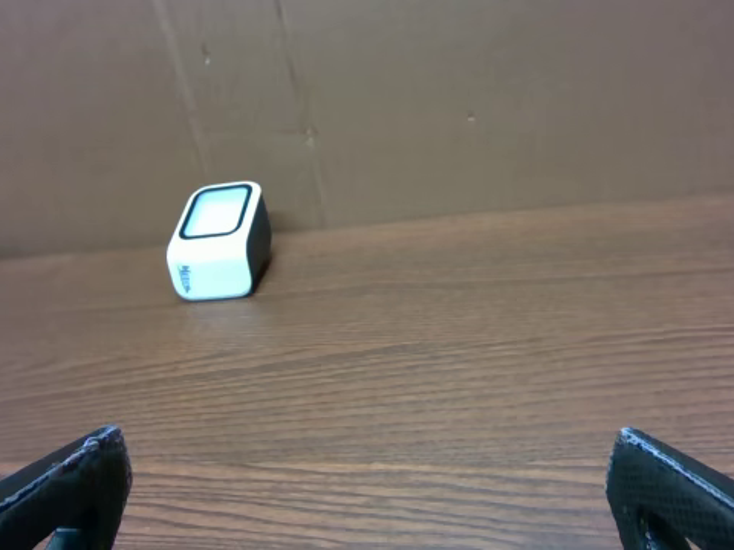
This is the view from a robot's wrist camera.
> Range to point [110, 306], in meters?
0.563 m
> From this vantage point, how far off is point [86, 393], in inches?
16.7 in
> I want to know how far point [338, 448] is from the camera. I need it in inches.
12.9 in
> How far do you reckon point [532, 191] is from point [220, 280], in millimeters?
376 mm
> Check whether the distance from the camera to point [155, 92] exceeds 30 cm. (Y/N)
Y
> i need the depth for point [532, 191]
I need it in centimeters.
59.5 cm
